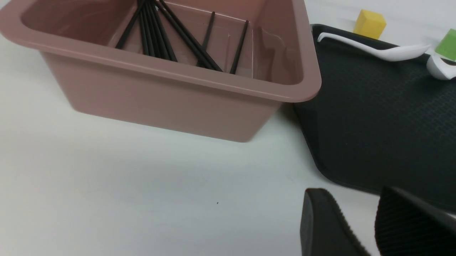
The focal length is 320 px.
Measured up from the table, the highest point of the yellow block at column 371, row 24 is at 1.3 inches.
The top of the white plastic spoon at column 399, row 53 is 1.2 inches above the table.
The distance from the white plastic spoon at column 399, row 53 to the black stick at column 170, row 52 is 12.4 inches.
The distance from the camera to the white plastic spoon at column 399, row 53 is 17.7 inches.
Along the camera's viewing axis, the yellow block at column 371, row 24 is 19.3 inches out.
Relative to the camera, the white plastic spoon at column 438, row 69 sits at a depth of 16.9 inches.
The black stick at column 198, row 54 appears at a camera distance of 14.6 inches.
